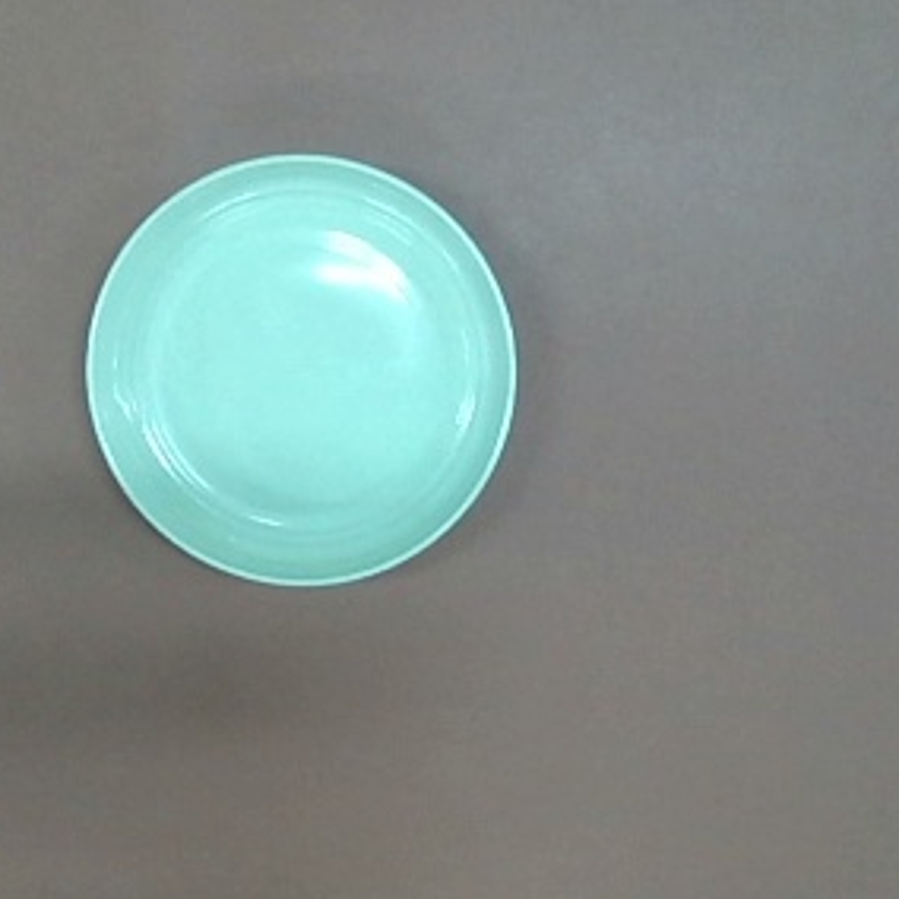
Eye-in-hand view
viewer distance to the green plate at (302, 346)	58 cm
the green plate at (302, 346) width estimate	20 cm
